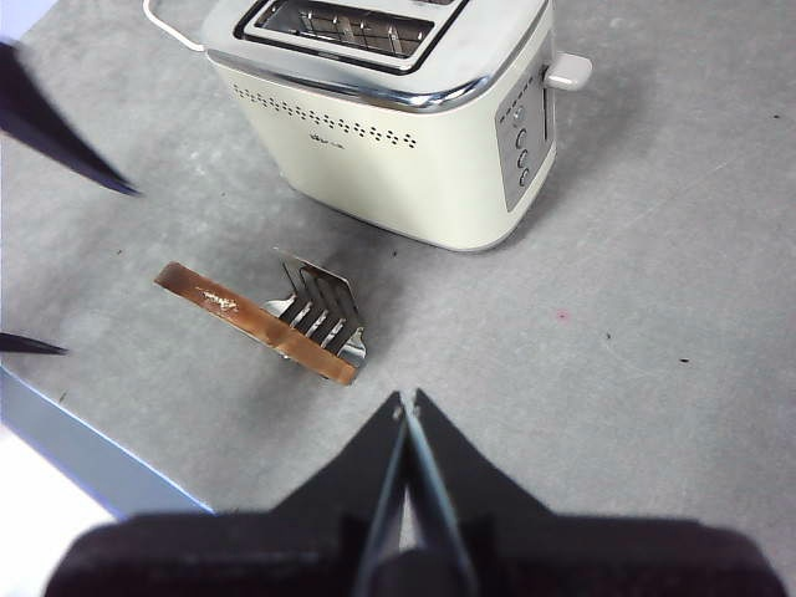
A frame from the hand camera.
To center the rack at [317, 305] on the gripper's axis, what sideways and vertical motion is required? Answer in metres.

0.078 meters to the left, then 0.109 meters down

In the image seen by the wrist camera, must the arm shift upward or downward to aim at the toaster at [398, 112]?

up

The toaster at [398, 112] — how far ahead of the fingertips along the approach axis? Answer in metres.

0.259 meters

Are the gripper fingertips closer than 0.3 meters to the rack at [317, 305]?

no

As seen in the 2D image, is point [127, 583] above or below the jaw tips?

below

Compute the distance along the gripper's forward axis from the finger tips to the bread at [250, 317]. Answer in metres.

0.209 meters

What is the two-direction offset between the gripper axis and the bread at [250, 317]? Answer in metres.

0.096 meters to the left, then 0.063 meters down

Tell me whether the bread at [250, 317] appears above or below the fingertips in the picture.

above

